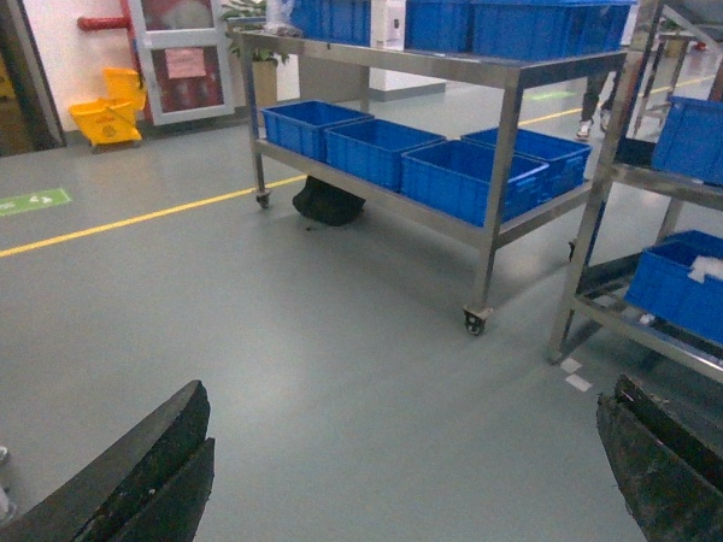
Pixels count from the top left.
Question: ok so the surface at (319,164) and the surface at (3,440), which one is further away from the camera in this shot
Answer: I'd go with the surface at (319,164).

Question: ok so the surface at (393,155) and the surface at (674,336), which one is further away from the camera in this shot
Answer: I'd go with the surface at (393,155).

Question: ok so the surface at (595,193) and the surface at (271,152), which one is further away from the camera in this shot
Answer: I'd go with the surface at (271,152).

